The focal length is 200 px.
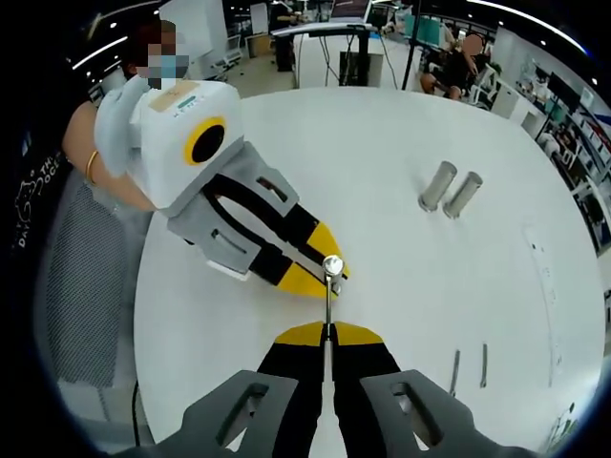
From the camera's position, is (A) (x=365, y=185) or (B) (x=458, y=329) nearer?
(B) (x=458, y=329)

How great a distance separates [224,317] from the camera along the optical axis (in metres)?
0.165

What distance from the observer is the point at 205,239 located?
11.3 cm

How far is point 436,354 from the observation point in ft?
0.461

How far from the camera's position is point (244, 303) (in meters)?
0.172

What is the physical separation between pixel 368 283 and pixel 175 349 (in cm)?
21.3

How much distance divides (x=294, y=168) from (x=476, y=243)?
254mm

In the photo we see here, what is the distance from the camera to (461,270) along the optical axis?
18.0 centimetres

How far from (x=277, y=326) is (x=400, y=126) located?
1.188 feet

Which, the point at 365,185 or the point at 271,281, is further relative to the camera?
the point at 365,185

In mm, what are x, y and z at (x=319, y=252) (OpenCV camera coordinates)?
(0, 14, 143)

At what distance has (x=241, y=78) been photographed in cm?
255.6

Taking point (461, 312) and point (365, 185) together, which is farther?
point (365, 185)

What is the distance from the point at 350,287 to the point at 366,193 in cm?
11.3

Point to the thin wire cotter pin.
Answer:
[329, 301]

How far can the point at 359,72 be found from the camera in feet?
1.968

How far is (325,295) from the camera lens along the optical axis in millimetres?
140

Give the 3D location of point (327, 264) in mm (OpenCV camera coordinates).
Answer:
(6, 20, 124)
